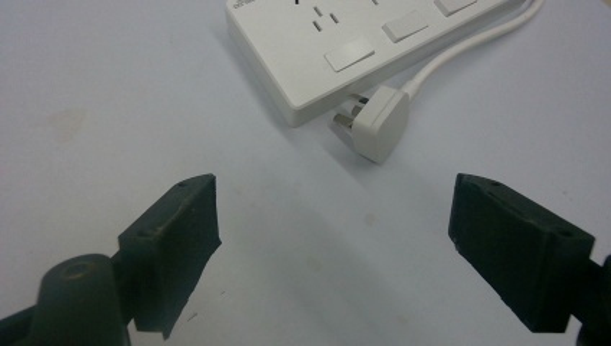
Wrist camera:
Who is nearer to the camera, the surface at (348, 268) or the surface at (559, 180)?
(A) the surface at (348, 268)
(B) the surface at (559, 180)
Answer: A
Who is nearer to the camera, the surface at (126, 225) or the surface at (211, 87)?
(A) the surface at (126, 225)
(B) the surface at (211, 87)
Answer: A
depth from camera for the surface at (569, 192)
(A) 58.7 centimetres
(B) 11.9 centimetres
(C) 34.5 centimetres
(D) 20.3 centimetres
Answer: D
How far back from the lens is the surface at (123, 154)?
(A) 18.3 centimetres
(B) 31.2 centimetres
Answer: A
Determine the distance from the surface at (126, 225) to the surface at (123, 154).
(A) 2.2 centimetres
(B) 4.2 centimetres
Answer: B
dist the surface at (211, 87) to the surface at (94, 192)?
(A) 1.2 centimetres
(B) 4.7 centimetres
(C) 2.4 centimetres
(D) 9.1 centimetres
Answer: D
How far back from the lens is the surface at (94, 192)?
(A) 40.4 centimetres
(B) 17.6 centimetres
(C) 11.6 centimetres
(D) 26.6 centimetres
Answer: B
